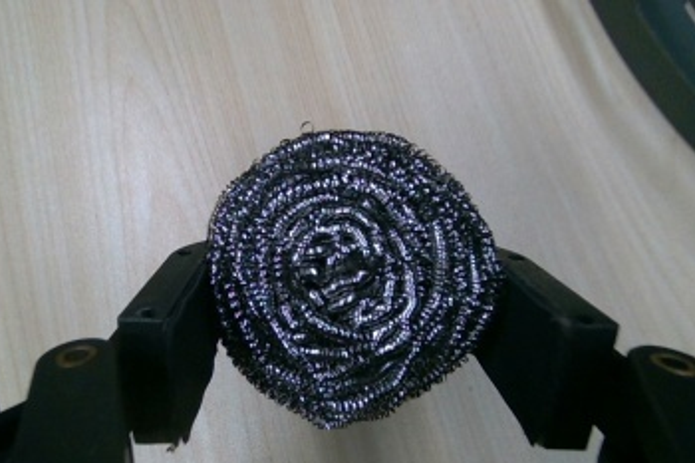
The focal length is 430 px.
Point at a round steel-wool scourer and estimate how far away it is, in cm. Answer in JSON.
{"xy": [358, 275], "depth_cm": 6.5}
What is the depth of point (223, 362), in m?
0.141
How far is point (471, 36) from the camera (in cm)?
15.3
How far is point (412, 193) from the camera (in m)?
0.068
